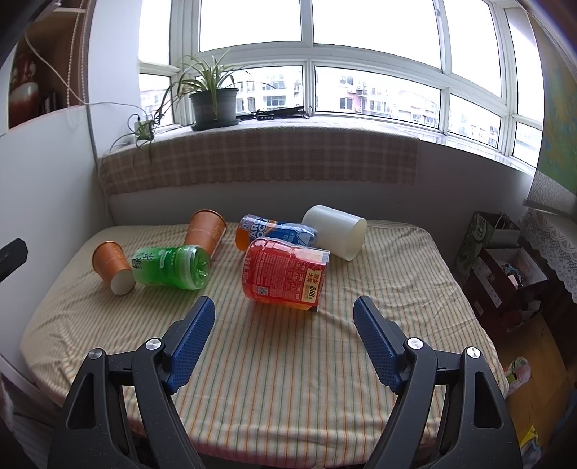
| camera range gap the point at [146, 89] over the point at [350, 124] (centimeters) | 21.0 |
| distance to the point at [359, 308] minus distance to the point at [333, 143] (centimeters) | -36.3 |
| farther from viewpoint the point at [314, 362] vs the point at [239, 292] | point at [239, 292] |
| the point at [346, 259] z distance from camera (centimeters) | 34.4 |
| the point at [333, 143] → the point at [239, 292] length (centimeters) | 38.0 |
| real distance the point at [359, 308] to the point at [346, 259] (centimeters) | 24.7 |
